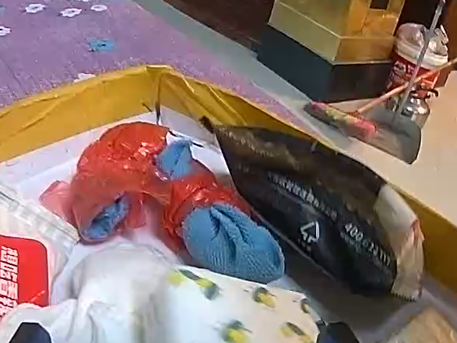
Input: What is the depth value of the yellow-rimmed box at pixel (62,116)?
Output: 10.3 inches
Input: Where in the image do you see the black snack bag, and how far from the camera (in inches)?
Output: (319,210), 8.0 inches
